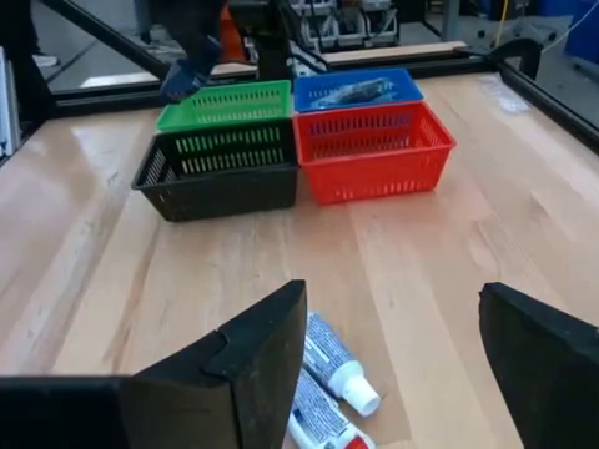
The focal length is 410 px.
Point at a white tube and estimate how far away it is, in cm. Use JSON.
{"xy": [333, 367], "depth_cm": 25.0}
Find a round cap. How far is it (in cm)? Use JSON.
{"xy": [362, 397], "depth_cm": 23.7}
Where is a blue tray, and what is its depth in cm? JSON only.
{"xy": [317, 86], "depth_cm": 52.2}
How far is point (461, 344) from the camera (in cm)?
28.0
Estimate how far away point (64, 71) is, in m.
2.92
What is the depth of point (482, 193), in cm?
41.5
